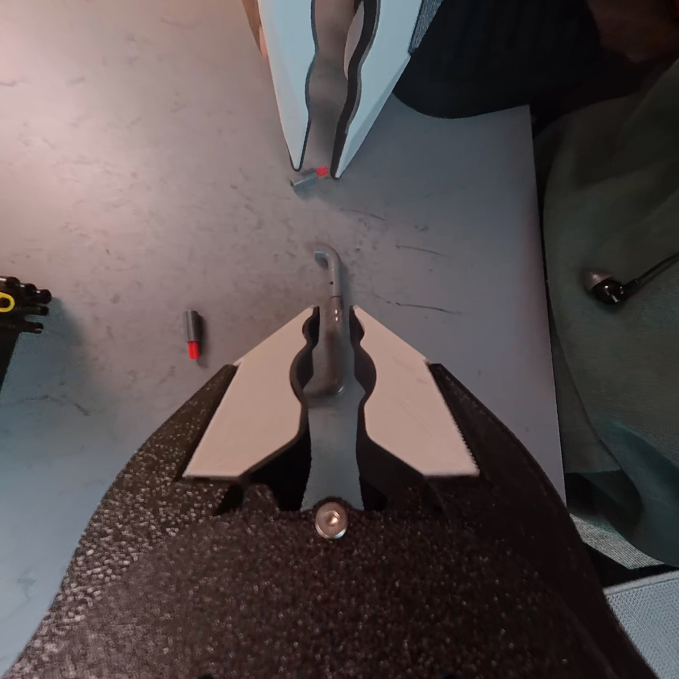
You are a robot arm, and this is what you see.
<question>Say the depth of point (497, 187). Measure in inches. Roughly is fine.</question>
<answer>8 inches</answer>
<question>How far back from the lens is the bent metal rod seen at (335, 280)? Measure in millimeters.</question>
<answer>164 millimeters</answer>
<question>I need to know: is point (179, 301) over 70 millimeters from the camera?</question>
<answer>yep</answer>
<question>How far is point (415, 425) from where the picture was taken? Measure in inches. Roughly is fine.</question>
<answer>3 inches</answer>
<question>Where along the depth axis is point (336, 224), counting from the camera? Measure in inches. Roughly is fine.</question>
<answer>7 inches</answer>
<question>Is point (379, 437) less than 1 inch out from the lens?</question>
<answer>nope</answer>
